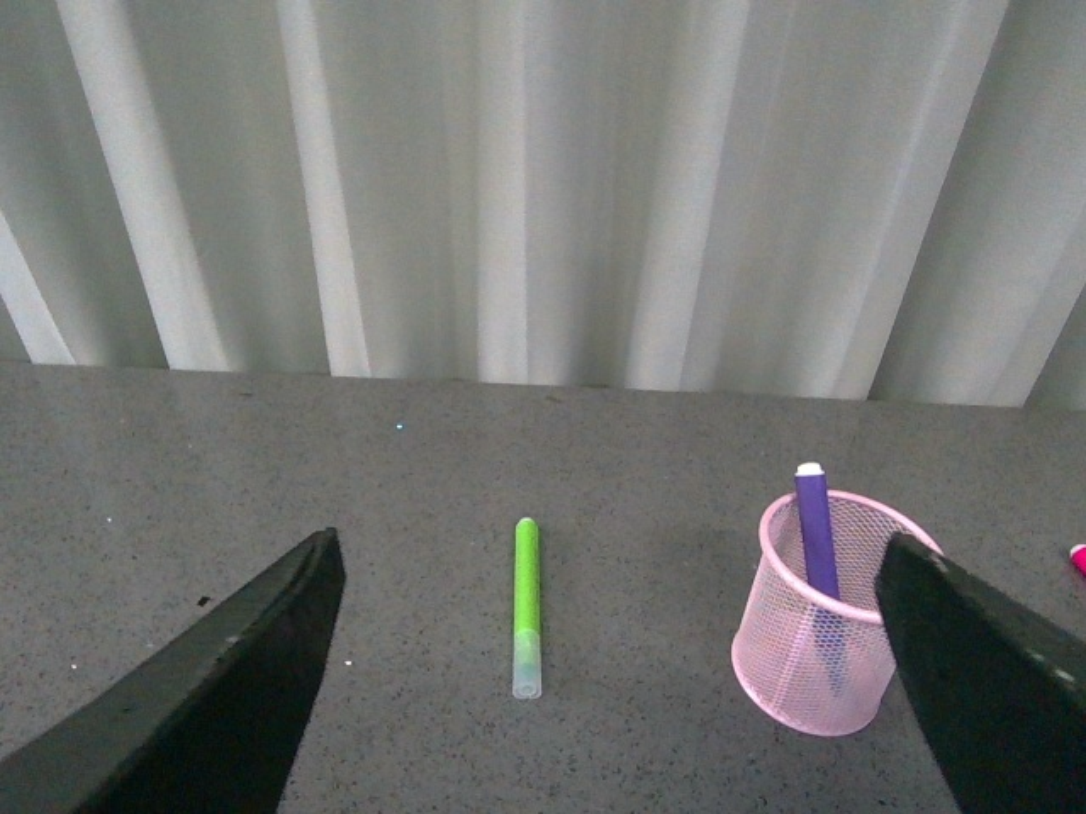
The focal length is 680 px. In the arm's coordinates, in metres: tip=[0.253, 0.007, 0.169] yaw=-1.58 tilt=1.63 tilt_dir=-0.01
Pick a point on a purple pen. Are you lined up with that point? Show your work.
Purple pen: at (811, 499)
Where the gripper would land, going straight down: below the image
Offset right in the image ≈ 0.135 m
Offset up in the image ≈ 0.213 m
Image right, in the arm's axes = (cos(yaw), sin(yaw)) = (cos(-1.58), sin(-1.58)) = (-0.009, -1.000)
Image up, in the arm's axes = (-sin(yaw), cos(yaw)) = (1.000, -0.009)
Move = offset right * image right + offset up * image up = 0.135 * (-0.009, -1.000) + 0.213 * (1.000, -0.009) = (0.212, -0.137) m
Target = tip + move = (0.253, 0.007) + (0.212, -0.137) = (0.465, -0.130) m
Length of the move = sqrt(0.212^2 + (-0.137)^2) = 0.252 m
Lined up (within 0.02 m)? 0.252 >= 0.02, so no
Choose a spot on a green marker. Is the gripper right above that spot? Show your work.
Green marker: at (526, 572)
Where the gripper would land, going straight down: below the image
Offset right in the image ≈ -0.012 m
Offset up in the image ≈ 0.261 m
Image right, in the arm's axes = (cos(yaw), sin(yaw)) = (cos(-1.58), sin(-1.58)) = (-0.009, -1.000)
Image up, in the arm's axes = (-sin(yaw), cos(yaw)) = (1.000, -0.009)
Move = offset right * image right + offset up * image up = -0.012 * (-0.009, -1.000) + 0.261 * (1.000, -0.009) = (0.261, 0.010) m
Target = tip + move = (0.253, 0.007) + (0.261, 0.010) = (0.514, 0.017) m
Length of the move = sqrt(0.261^2 + 0.010^2) = 0.261 m
Lined up (within 0.02 m)? 0.261 >= 0.02, so no
